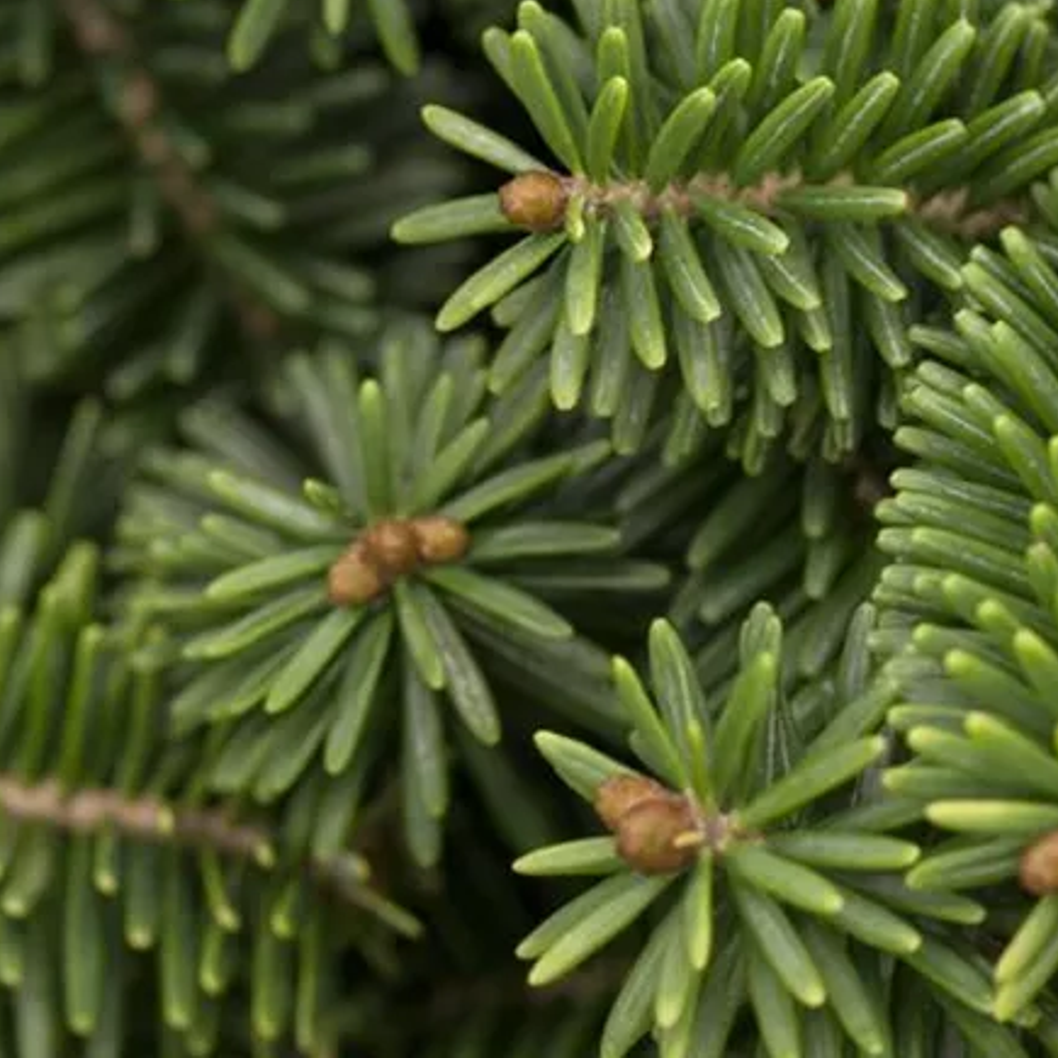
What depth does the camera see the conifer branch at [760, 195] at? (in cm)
About 34.7 centimeters

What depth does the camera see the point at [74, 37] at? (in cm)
About 42.1 centimeters

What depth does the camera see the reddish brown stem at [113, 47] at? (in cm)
About 41.7 centimeters

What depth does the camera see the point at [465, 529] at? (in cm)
About 36.3 centimeters

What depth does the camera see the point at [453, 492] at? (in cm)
About 36.9 centimeters

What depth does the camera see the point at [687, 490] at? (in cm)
About 36.8 centimeters

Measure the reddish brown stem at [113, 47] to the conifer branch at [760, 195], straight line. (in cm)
About 10.2 centimeters

